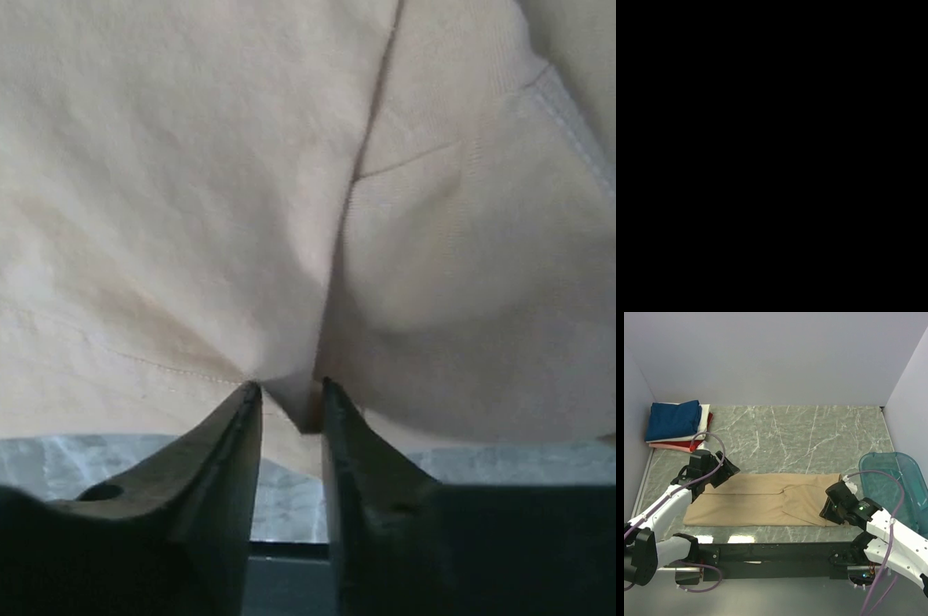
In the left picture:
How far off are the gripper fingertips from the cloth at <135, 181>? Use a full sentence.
From the end effector fingertips to the cloth at <135, 181> it is 0.071 metres.
